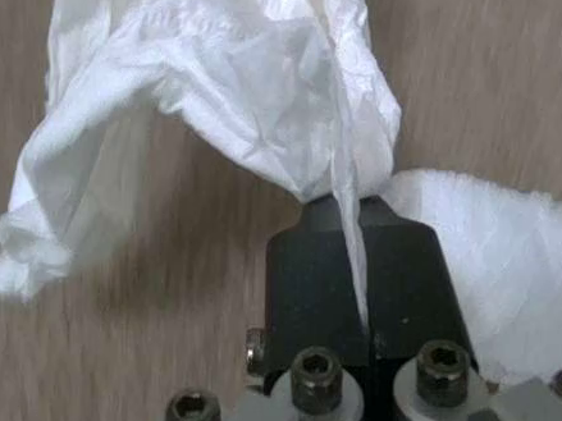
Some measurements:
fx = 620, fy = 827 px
The camera's distance to the crumpled white tissue near (222, 22) comes out to 0.139 meters.
The surface at (215, 282) lies at roughly 0.156 meters from the camera.
From the camera's viewpoint, the farther of the surface at (129, 192) and the surface at (414, 325) is the surface at (129, 192).
